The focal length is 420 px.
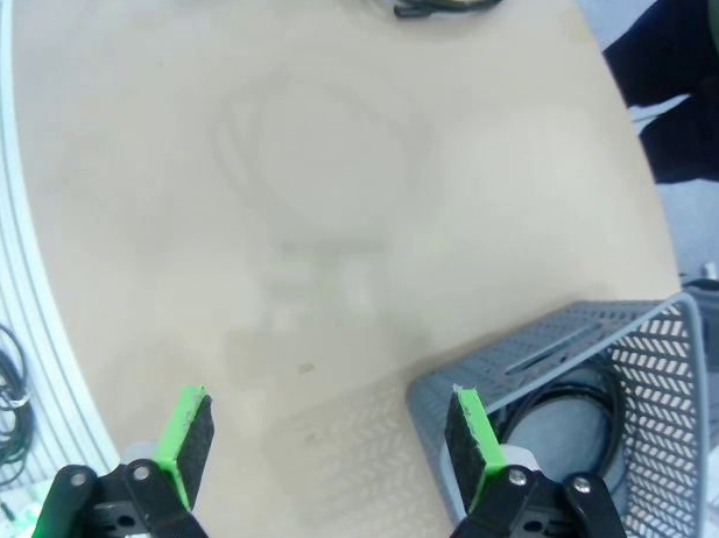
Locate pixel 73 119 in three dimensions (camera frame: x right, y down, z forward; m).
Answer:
(-0.256, -0.136, 0.304)

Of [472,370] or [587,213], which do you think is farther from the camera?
[587,213]

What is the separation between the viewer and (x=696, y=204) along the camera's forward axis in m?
1.377

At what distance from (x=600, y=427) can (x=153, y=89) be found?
532 millimetres

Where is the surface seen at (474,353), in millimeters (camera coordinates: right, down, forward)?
(98, 71, 345)

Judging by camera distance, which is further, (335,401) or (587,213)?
(587,213)

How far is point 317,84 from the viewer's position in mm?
333

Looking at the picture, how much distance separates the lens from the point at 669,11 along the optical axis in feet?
1.632

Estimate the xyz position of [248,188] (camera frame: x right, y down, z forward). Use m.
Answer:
(-0.088, -0.064, 0.325)

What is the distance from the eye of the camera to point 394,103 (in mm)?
341

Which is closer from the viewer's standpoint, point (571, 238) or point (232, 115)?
point (232, 115)

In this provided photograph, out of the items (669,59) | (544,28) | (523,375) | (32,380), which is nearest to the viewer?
(523,375)

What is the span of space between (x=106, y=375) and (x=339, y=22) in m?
0.367

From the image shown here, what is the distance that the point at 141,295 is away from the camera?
1.026 feet

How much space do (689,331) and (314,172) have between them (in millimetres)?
321

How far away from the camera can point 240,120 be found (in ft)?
1.064

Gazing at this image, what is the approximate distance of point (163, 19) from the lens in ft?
1.030

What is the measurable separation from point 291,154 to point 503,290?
0.212 metres

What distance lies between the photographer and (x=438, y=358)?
34.4cm

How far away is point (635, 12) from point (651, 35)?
43.99 inches

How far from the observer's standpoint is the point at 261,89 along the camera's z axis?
327mm

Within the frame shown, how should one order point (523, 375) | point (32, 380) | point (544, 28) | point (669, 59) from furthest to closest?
point (669, 59) → point (544, 28) → point (32, 380) → point (523, 375)

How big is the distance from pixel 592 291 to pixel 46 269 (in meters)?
0.503
